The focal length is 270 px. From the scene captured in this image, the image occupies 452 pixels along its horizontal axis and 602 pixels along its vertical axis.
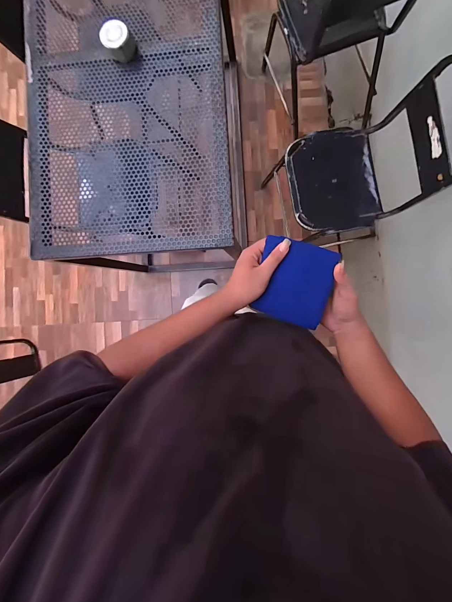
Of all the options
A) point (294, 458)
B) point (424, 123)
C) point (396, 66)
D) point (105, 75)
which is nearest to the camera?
point (294, 458)

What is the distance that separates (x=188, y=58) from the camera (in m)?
0.720

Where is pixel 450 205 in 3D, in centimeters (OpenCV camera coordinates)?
(76.4, -32.4, 81.0)

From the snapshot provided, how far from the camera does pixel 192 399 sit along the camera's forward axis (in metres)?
0.243

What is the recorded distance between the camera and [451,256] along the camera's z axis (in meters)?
0.837

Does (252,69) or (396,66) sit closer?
(396,66)

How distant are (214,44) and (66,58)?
0.446 meters

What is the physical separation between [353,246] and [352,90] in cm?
79.0

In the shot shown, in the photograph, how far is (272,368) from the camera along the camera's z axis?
329 mm

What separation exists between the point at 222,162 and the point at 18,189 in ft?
2.312

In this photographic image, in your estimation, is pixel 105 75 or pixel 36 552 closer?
pixel 36 552

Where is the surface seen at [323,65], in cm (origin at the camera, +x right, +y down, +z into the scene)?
(52.9, -127.2, 127.8)

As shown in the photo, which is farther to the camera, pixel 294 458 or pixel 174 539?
pixel 294 458

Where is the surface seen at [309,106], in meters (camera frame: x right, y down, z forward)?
(0.456, -1.056, 1.311)

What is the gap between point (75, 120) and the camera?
35.15 inches

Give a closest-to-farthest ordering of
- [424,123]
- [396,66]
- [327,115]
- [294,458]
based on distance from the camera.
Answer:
[294,458]
[424,123]
[396,66]
[327,115]

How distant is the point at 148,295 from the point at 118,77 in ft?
3.179

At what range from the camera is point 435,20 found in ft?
2.325

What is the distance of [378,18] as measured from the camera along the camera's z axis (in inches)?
33.29

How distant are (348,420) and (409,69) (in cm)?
128.9

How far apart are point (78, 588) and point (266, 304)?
35.3 cm

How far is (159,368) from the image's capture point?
0.303 metres

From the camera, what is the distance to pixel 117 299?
152.4 cm
